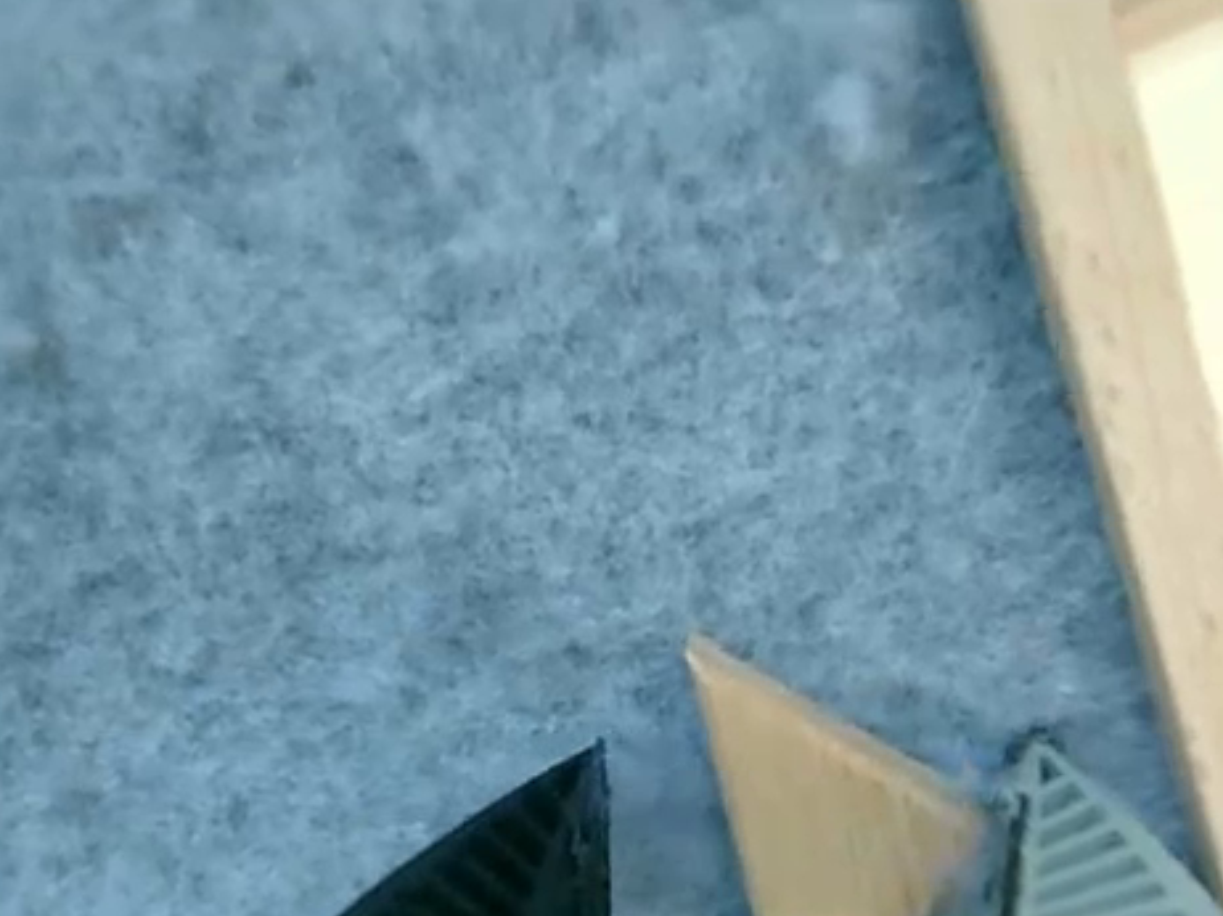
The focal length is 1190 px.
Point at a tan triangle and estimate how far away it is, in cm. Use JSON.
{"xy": [853, 832], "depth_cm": 11.6}
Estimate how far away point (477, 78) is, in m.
0.102
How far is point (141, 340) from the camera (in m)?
0.111
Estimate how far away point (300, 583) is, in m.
0.117
